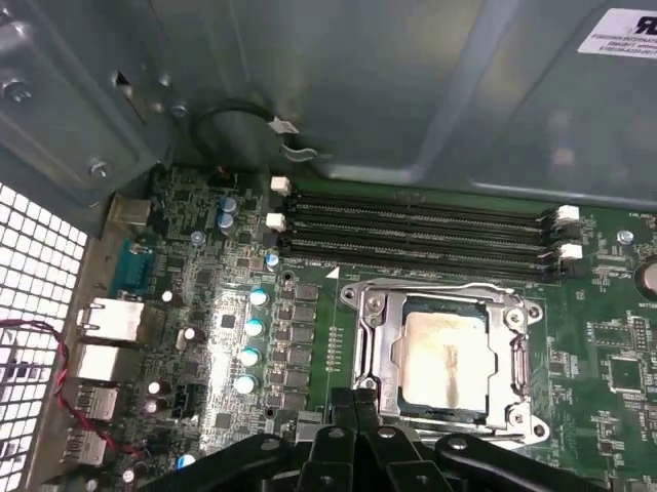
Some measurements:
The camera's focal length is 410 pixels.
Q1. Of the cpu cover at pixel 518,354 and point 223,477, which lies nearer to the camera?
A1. point 223,477

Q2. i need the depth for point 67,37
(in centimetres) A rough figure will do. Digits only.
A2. 11

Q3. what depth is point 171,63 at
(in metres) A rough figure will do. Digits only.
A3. 0.15

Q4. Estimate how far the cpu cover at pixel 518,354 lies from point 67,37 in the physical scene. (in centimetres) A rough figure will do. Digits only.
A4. 21

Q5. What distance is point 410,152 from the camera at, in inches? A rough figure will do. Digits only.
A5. 8

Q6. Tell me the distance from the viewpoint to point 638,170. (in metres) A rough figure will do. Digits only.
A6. 0.19

